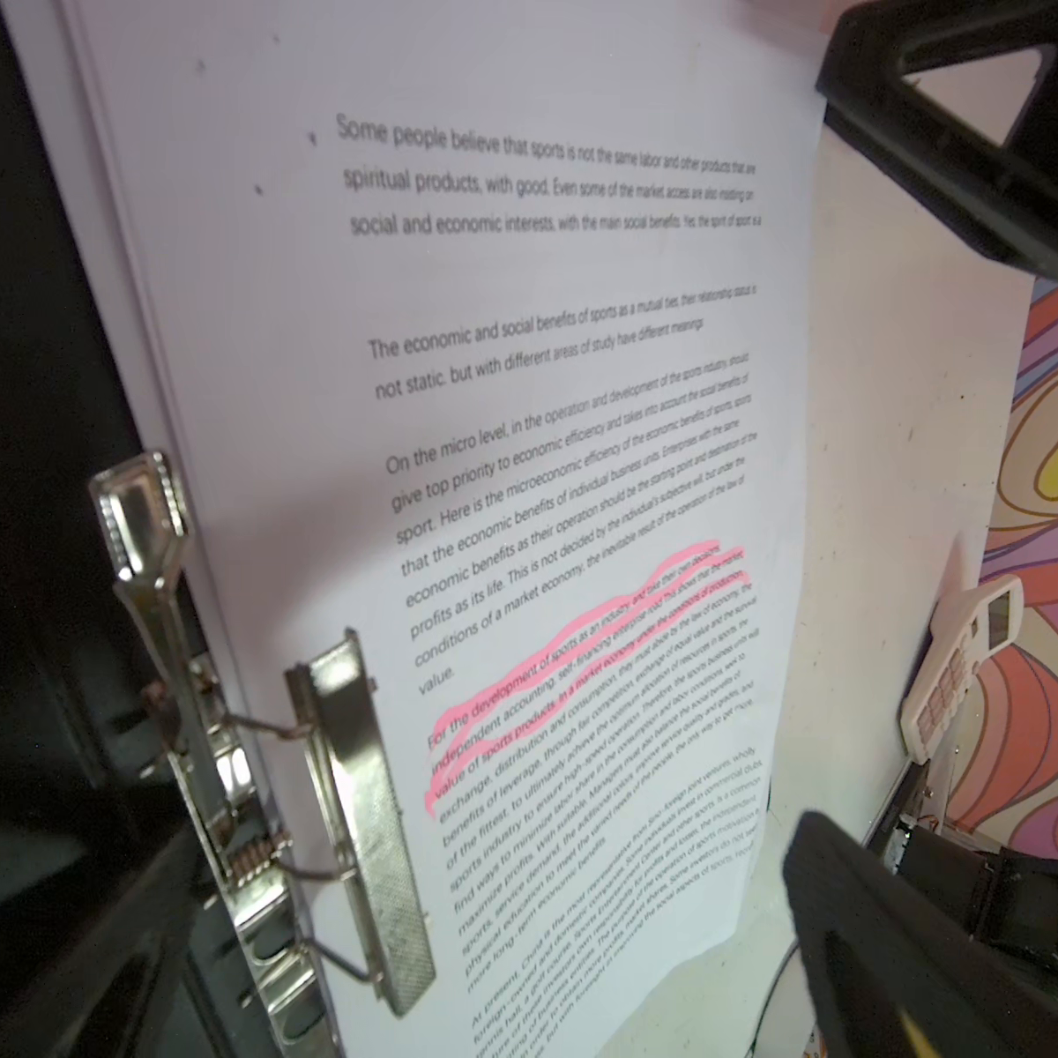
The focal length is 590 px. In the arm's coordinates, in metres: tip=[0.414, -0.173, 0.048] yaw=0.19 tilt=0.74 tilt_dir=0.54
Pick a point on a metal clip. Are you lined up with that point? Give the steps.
Metal clip: at (357, 807)
Where the gripper would land if lowered straight down: (365, 762)
Gap right in the image ≈ -0.013 m
Gap up in the image ≈ 0.010 m, after correcting for the viewing angle (in raw pixels, the point is below the landing spot)
Image right, in the arm's axes = (cos(yaw), sin(yaw)) = (cos(0.19), sin(0.19)) = (0.982, 0.189)
Image up, in the arm's axes = (-sin(yaw), cos(yaw)) = (-0.189, 0.982)
Move = gap right × image right + gap up × image up = -0.013 × (0.982, 0.189) + 0.010 × (-0.189, 0.982) = (-0.015, 0.007) m
New position = tip + move = (0.414, -0.173) + (-0.015, 0.007) = (0.399, -0.166) m
Distance to move = √((-0.015)² + 0.007²) = 0.017 m
Lined up (within 0.02 m)? 0.017 < 0.02, so yes
